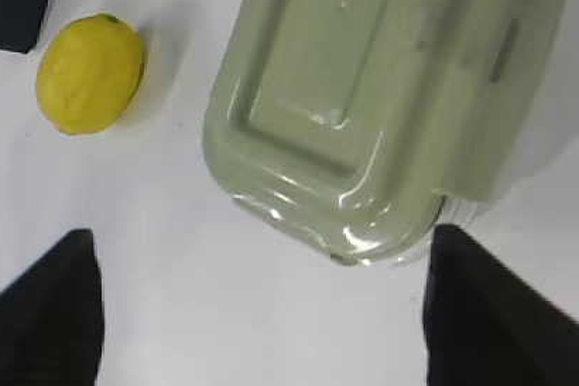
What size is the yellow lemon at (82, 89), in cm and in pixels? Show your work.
True size: about 6.6 cm
Endpoints: (62, 130), (117, 20)
Size in the image = sqrt((117 - 62)^2 + (130 - 20)^2) = 123 px
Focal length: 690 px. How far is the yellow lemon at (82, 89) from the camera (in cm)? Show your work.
Distance from the camera = focal length * true size / size in the image = 690 * 6.6 / 123 = 37.0 cm
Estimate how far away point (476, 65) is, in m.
0.192
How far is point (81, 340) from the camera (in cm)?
10.6
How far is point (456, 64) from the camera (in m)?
0.194
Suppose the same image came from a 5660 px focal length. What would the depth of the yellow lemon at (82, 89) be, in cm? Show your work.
Distance from the camera = focal length * true size / size in the image = 5660 * 6.6 / 123 = 303.7 cm
